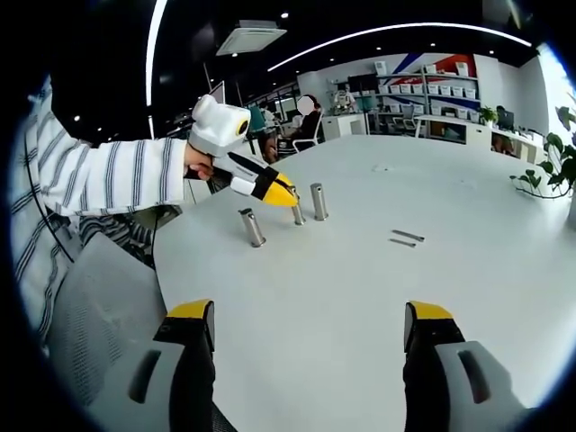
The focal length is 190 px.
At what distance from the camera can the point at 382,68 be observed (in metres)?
3.679

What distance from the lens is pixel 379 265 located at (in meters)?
0.223

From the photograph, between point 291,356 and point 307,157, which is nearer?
point 291,356

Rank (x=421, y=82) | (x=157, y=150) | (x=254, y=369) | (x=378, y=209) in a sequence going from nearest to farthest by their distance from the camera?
(x=254, y=369) → (x=157, y=150) → (x=378, y=209) → (x=421, y=82)

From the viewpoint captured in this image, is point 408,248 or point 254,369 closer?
point 254,369

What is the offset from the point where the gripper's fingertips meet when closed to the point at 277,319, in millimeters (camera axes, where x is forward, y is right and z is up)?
(65, -29, -48)

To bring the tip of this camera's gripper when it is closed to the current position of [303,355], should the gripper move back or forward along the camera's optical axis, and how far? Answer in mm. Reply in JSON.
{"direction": "forward", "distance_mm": 24}

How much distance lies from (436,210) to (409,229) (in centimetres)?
8.7

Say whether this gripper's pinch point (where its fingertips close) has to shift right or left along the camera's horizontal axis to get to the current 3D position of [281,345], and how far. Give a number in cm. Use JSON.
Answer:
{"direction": "left", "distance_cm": 2.3}

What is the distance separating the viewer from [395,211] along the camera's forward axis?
31.5cm

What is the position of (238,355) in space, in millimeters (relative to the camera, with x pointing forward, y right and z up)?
(156, -65, -142)

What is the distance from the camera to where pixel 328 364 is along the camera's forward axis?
5.39 inches

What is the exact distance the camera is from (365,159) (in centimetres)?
59.8

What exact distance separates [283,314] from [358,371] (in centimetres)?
10.5

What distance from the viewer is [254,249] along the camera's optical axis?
1.017 feet

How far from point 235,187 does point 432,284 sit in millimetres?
276

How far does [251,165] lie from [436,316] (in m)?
0.283

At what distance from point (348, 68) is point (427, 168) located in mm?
5887

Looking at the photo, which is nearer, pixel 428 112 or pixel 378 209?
pixel 378 209

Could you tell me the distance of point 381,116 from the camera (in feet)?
14.534

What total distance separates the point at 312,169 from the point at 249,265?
1.377 feet

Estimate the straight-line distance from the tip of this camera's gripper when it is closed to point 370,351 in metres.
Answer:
0.085

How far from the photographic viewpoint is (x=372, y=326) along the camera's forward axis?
0.159 meters

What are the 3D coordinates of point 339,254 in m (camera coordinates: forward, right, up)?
(0.260, 0.055, -0.047)

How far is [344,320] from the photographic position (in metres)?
0.174

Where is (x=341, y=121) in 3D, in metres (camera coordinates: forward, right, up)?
(3.258, 0.793, 1.898)

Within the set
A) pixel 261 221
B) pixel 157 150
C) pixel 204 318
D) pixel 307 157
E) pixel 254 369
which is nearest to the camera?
pixel 204 318
